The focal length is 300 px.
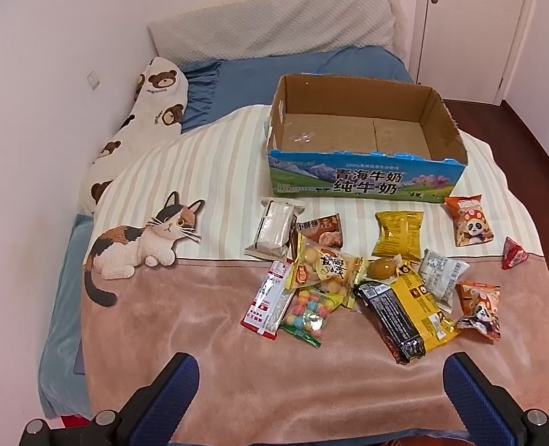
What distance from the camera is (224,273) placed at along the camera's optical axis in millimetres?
439

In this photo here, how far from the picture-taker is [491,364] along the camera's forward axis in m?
0.294

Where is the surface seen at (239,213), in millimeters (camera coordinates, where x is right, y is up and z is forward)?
(-58, 16, 486)

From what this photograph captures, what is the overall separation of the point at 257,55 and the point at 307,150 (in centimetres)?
143.7

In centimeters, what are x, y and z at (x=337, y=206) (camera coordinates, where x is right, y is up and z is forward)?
(10.1, 2.8, 47.3)

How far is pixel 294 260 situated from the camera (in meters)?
0.433

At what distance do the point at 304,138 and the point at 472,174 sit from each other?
1.124ft

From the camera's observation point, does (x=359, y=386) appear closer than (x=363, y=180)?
Yes

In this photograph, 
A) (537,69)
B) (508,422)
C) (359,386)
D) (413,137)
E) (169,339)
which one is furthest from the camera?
(537,69)

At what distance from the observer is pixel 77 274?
0.764m

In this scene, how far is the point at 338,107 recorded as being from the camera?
590mm

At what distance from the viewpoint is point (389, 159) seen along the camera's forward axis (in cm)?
39.4

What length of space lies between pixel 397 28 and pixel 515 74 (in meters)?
1.060

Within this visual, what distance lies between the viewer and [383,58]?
1434 mm

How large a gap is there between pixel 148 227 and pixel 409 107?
568 mm

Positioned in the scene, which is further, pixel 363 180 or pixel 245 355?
pixel 363 180

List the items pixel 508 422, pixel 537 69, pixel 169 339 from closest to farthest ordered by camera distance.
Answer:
pixel 508 422 → pixel 169 339 → pixel 537 69

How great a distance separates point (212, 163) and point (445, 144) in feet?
1.430

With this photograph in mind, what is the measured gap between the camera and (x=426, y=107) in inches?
21.56

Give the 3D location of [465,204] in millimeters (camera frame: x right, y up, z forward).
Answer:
(330, 42, 442)

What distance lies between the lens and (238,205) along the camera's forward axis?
0.494m

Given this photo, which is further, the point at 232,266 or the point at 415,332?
the point at 232,266

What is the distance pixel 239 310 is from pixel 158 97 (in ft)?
4.396
